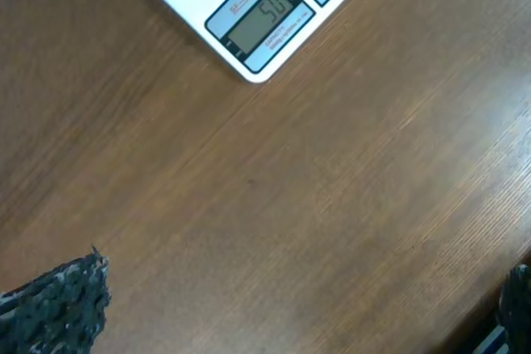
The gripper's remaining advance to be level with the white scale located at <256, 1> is 10.5 in.
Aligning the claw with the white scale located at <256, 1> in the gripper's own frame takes 1.7 in to the left and 0.8 in up.
